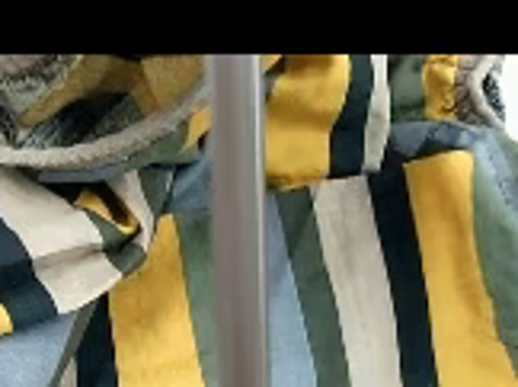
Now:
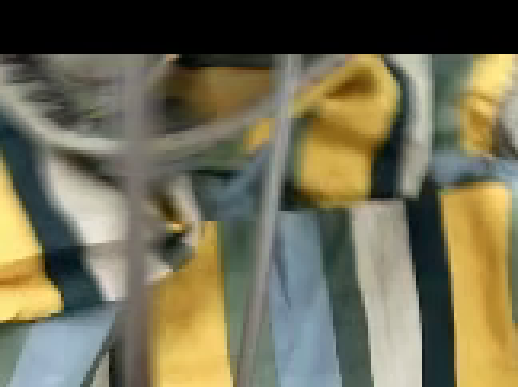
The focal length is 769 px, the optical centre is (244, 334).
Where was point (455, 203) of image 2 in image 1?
[418, 172]
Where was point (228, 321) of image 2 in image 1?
[194, 317]
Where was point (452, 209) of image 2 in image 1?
[415, 179]
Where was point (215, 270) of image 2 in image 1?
[177, 265]
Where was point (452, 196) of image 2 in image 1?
[414, 166]
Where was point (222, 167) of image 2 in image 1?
[171, 161]
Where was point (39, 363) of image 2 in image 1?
out of view
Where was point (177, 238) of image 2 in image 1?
[128, 240]
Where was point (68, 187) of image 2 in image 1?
[10, 200]
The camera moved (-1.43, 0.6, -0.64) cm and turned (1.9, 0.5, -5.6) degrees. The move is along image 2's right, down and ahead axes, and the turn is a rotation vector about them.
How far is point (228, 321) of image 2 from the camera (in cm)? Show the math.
In image 1: (194, 317)
Lens distortion: small
With the camera's turn undone = (194, 317) rotated by (-1.9, -0.5, 5.6) degrees = (188, 337)
Parallax in x = 188 − 228 = -40 px
Pixels from centre = 188 − 244 = -56 px
Depth = (focal length × move right − pixels from centre × move ahead) / parallax = (769 × (-1.43) − (-56) × (-0.64)) / (-40) = (-1099.67 − 35.84) / (-40) = -1135.51 / (-40) = 28.4 cm
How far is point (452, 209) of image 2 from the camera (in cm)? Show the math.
In image 1: (415, 179)
Lens distortion: small
With the camera's turn undone = (415, 179) rotated by (-1.9, -0.5, 5.6) degrees = (420, 223)
Parallax in x = 420 − 452 = -32 px
Pixels from centre = 420 − 244 = 176 px
Depth = (focal length × move right − pixels from centre × move ahead) / parallax = (769 × (-1.43) − 176 × (-0.64)) / (-32) = (-1099.67 − (-112.64)) / (-32) = -987.03 / (-32) = 30.8 cm
